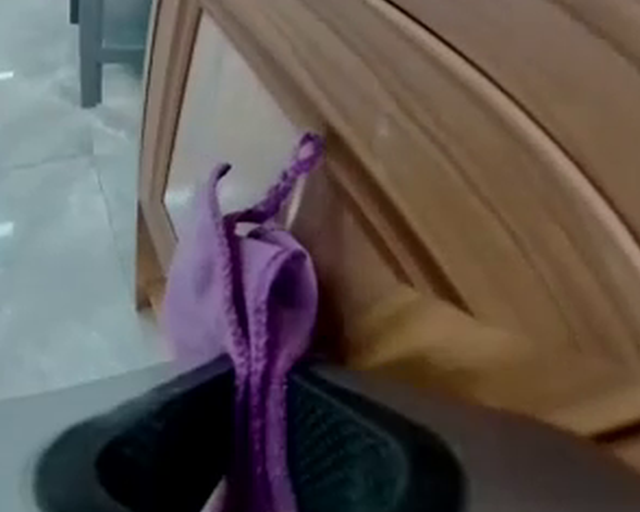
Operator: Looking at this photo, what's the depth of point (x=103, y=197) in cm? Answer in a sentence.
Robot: It's 70.5 centimetres away.
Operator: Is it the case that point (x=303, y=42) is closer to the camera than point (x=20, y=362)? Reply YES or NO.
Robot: YES
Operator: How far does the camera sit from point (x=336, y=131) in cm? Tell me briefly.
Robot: Somewhere near 12.4 centimetres.
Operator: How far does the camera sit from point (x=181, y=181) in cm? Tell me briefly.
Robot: Around 24.3 centimetres.
